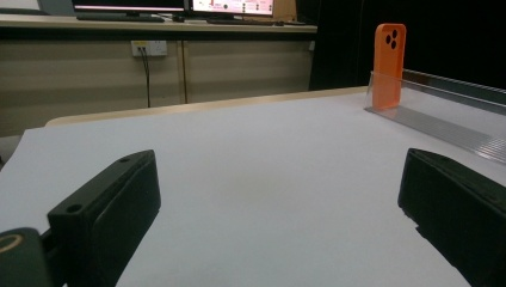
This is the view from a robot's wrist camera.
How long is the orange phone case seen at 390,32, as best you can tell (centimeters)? Roughly 15.4 centimeters at its longest.
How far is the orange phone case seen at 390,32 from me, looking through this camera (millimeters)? Close to 474 millimeters.
